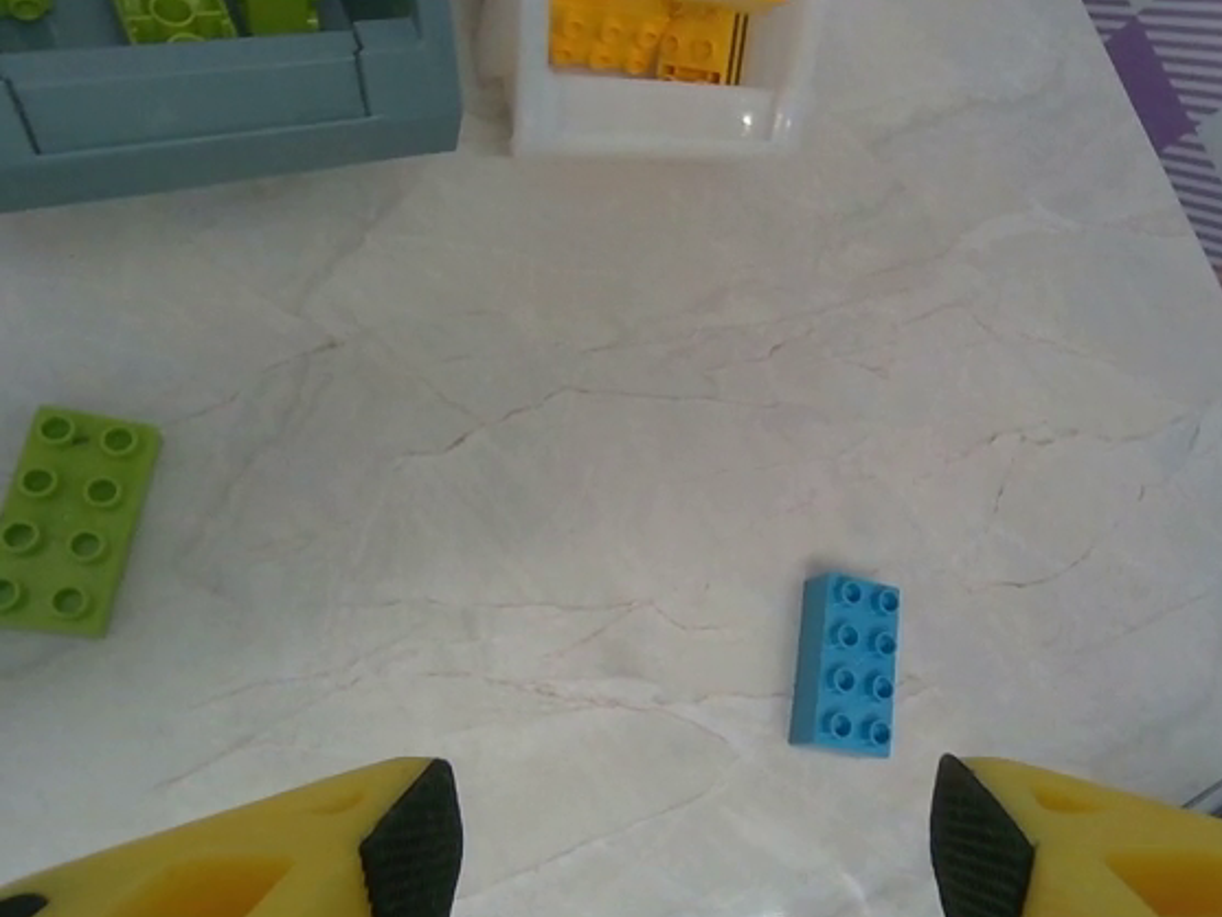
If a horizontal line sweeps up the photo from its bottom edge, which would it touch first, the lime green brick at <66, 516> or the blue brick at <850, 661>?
The blue brick.
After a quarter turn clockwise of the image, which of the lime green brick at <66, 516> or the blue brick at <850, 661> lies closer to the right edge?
The lime green brick.
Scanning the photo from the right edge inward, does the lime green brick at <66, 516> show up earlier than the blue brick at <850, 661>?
No.
